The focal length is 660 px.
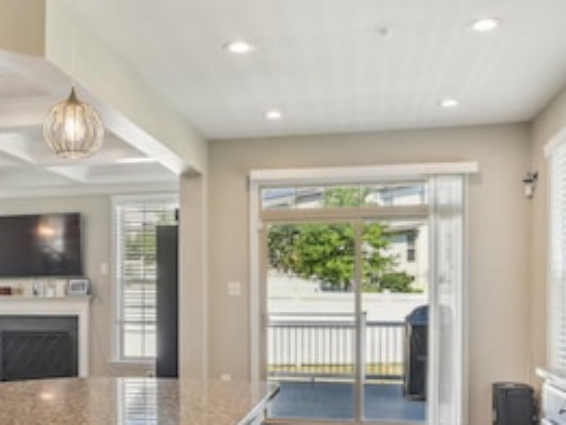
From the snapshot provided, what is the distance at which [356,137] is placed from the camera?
242 inches

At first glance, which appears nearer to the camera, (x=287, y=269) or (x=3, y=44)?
(x=3, y=44)

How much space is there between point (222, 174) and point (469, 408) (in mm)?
3041

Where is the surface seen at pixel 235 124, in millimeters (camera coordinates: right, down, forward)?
(-436, -733, 5784)

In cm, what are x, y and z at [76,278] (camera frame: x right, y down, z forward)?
(-247, 79, 762)

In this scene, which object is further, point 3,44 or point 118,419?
point 3,44

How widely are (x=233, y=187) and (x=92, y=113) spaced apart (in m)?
3.46

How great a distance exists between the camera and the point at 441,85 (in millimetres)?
4894

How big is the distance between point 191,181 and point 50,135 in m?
3.27

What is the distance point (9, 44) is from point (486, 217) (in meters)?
4.28

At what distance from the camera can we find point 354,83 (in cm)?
477

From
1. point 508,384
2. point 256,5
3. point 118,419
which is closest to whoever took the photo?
point 118,419

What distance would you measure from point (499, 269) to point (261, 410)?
14.1 ft

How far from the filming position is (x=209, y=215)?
6.20m

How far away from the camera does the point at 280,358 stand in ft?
21.1

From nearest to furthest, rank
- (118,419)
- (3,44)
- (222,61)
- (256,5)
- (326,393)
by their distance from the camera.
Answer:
(118,419) < (3,44) < (256,5) < (222,61) < (326,393)

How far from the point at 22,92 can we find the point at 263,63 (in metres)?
1.78

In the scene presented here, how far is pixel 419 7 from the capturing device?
3588 millimetres

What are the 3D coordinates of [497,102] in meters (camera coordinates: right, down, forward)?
(1.60, -0.80, 5.38)

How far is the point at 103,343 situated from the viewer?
7.50m

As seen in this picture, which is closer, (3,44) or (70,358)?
(3,44)

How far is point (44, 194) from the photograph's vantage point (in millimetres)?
7784

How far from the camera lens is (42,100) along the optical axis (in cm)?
482
